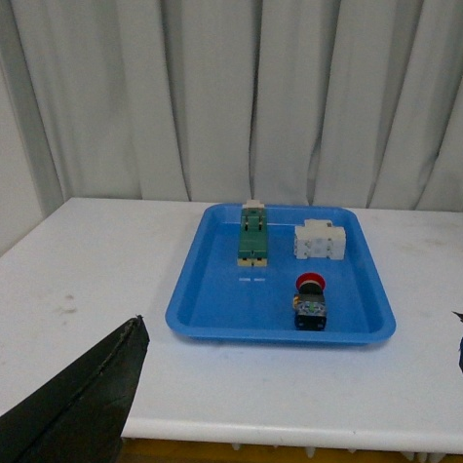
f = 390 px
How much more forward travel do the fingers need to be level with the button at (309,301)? 11.3 inches
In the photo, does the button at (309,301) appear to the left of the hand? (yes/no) No
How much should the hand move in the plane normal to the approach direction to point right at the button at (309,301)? Right: 1.8 inches, down: 8.9 inches
